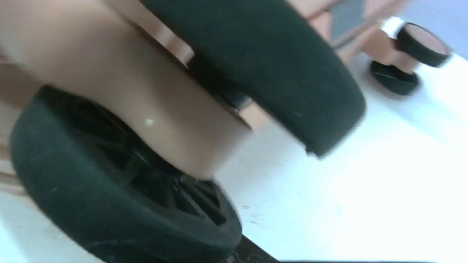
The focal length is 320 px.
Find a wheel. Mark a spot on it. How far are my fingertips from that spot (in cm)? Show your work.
Where the fingertips would meet: at (199, 212), depth ≈ 14.9 cm
Wheel: at (401, 82), depth ≈ 31.7 cm
Forward = object depth − fingertip depth = 31.7 − 14.9 = 16.8 cm
Right of the fingertips ≈ 20.0 cm
Down from the fingertips ≈ -11.0 cm
Straight-line distance = √(forward² + right² + down²) = √(16.8² + 20.0² + (-11.0)²) = 28.3 cm
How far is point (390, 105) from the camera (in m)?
0.318
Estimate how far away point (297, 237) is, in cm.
24.6
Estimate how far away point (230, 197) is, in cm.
25.3
